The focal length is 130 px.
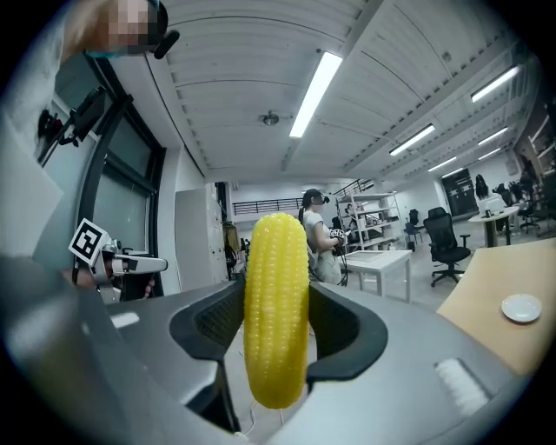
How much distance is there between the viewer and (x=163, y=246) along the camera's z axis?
1262 millimetres

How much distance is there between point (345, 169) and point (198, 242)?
403.5cm

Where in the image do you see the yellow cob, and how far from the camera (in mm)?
[275,304], 77 mm

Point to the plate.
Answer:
(520,308)

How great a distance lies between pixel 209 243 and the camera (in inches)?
55.53

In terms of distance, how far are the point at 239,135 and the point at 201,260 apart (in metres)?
2.02

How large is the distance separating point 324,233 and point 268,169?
8.197 feet

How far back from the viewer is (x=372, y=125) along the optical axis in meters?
1.94

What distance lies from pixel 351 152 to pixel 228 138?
2861 millimetres

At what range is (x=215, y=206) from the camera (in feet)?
6.15

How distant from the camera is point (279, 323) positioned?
0.08m

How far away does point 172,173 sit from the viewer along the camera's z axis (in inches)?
57.02

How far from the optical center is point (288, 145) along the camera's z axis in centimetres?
248.5

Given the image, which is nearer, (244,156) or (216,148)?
(216,148)

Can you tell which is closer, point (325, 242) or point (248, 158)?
point (325, 242)

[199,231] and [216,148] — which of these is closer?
[199,231]

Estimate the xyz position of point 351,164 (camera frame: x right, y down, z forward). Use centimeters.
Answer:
(209.3, -147.4, 331.3)

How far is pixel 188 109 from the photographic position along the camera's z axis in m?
1.28

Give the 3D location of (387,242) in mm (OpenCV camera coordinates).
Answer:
(3050, 732, 2981)
